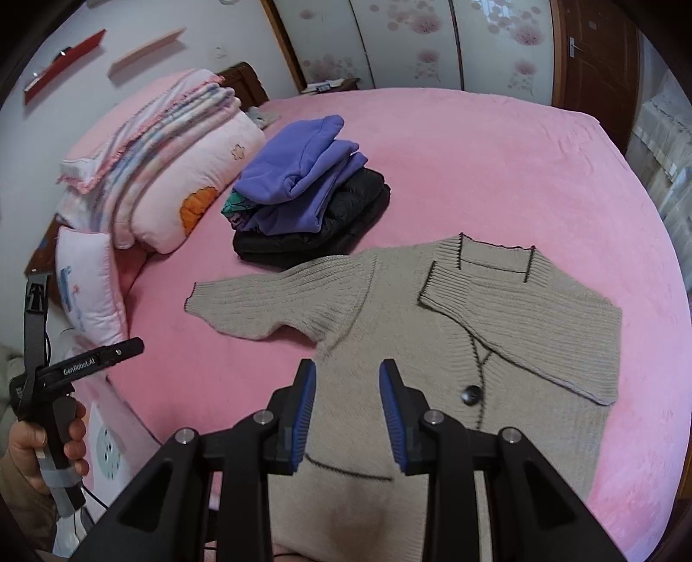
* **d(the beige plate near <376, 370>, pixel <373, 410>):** no beige plate in this image
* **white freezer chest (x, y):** not in this picture
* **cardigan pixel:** <432, 345>
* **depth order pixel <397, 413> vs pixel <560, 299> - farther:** pixel <560, 299>
